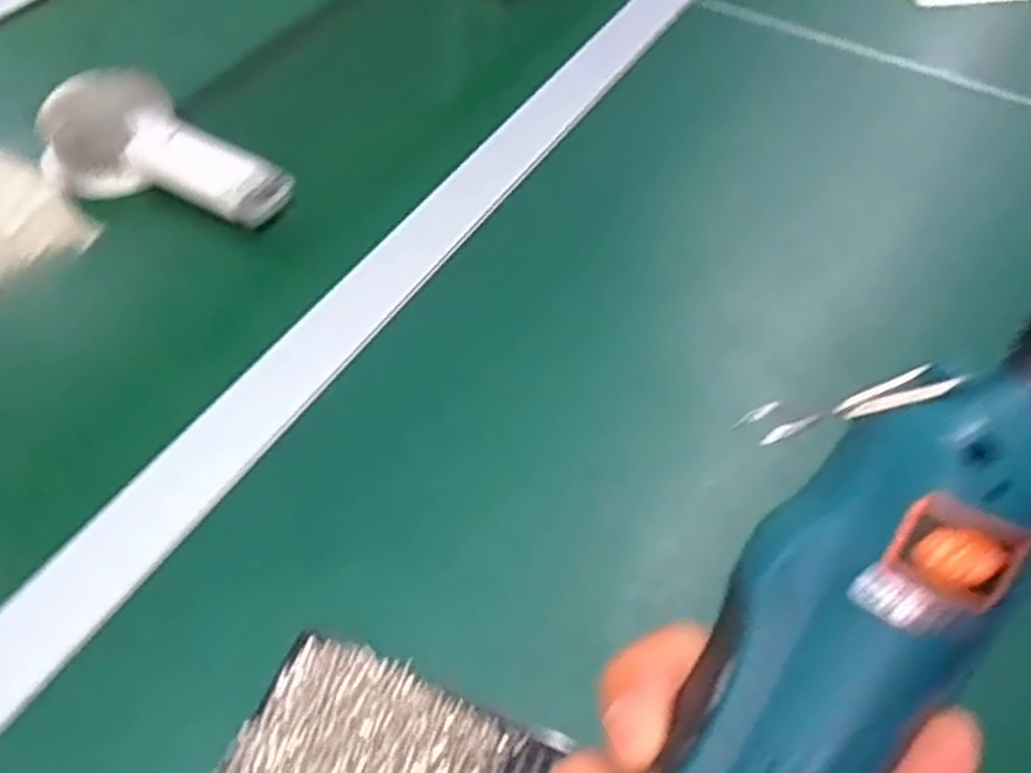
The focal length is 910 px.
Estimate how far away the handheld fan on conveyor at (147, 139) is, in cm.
60.0
